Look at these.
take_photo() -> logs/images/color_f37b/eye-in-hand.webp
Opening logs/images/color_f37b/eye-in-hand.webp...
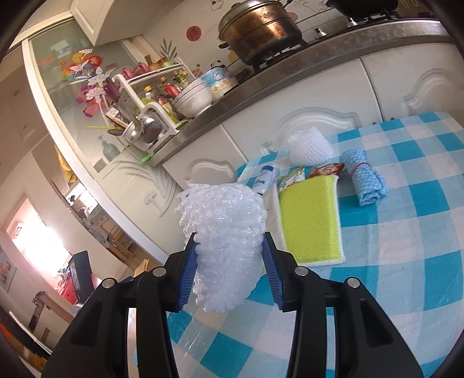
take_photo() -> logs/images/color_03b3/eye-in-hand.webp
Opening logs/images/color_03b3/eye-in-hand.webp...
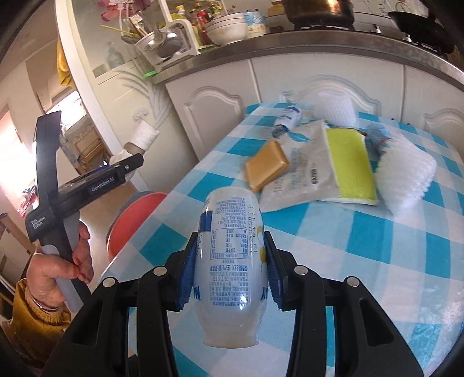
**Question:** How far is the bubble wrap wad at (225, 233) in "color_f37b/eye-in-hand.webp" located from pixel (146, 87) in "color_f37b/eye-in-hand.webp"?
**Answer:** 73.6 centimeters

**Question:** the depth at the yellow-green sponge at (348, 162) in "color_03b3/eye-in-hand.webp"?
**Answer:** 18.8 centimeters

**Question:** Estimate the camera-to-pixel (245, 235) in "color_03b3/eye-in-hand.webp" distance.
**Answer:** 9.5 centimeters

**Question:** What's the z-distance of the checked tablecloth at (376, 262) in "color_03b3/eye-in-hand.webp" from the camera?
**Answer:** 12.6 centimeters

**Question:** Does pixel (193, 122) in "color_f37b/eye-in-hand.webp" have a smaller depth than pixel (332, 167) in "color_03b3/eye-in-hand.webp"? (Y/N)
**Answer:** N

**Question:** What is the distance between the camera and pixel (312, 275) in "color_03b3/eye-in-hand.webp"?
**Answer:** 6.9 centimeters

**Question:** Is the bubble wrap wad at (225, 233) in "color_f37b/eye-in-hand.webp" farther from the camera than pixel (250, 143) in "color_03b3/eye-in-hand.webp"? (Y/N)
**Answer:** N

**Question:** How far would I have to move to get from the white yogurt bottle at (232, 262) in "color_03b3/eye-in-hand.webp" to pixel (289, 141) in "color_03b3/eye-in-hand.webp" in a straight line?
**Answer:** 20.0 centimeters

